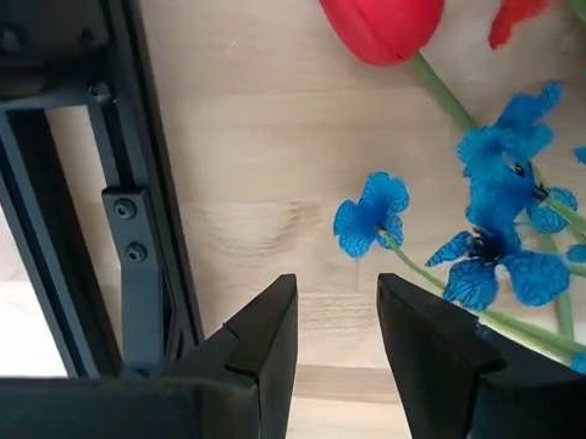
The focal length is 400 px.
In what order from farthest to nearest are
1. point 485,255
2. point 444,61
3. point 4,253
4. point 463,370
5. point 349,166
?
point 4,253 > point 349,166 > point 444,61 > point 485,255 > point 463,370

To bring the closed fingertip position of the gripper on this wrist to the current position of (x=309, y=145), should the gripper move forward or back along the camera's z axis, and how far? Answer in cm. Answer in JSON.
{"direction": "forward", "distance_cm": 6.1}

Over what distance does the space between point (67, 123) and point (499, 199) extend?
18.3cm

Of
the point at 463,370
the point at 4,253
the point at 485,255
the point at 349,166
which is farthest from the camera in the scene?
the point at 4,253

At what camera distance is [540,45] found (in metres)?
0.139

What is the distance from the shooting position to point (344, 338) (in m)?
0.211

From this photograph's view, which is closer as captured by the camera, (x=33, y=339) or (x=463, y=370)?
(x=463, y=370)

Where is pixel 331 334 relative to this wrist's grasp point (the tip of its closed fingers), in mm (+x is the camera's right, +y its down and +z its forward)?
(9, 42, 102)

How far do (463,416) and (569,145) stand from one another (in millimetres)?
134

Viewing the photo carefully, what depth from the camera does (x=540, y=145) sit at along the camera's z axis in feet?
0.479

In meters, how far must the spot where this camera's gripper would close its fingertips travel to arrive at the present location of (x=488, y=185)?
0.062

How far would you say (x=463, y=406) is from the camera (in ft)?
0.204

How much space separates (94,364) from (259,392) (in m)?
0.200

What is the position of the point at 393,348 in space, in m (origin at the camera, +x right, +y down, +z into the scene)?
(0.024, 0.031, 0.093)

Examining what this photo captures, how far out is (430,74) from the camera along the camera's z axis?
14.7 centimetres

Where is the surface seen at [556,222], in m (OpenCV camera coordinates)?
(0.086, 0.001, 0.127)

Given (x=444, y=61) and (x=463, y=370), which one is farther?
(x=444, y=61)

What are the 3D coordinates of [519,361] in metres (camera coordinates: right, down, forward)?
(0.034, 0.021, 0.058)

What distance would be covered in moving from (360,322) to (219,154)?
11.0cm

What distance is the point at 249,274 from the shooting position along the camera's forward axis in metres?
0.204

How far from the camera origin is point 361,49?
12.9 cm

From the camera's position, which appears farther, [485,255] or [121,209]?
[121,209]

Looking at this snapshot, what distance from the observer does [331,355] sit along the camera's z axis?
0.217 meters

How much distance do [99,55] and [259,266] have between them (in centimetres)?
11.4

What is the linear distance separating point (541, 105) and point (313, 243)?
0.108 m

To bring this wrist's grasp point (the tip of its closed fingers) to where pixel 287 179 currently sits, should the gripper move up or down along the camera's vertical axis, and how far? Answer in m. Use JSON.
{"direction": "up", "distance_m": 0.038}

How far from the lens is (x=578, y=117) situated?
0.479 feet
